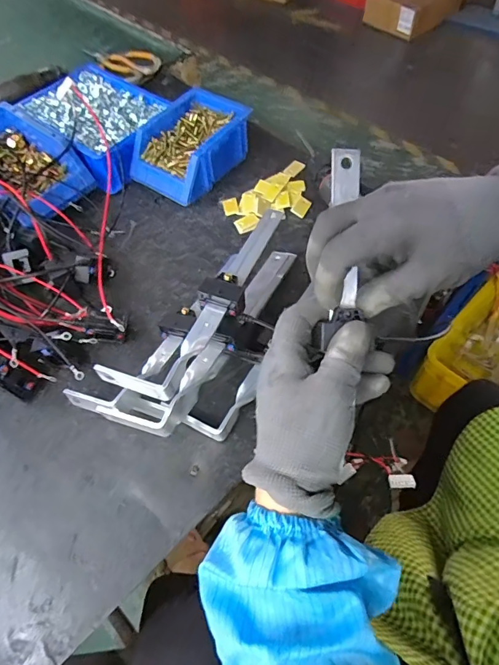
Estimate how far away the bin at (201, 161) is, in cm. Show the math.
Opposite edges: (147, 188), (241, 104)
Physical size parallel to the image plane: about 17.2 cm
Apparent size = sqrt((241 - 147)^2 + (188 - 104)^2) = 126 px
Focal length: about 430 px
Distance = focal length * physical size / apparent size = 430 * 17.2 / 126 = 58.7 cm
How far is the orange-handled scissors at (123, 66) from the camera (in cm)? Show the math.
Opposite edges: (96, 61), (161, 61)
Physical size parallel to the image plane: about 11.6 cm
Apparent size = 161 - 96 = 65 px
Distance = focal length * physical size / apparent size = 430 * 11.6 / 65 = 76.7 cm
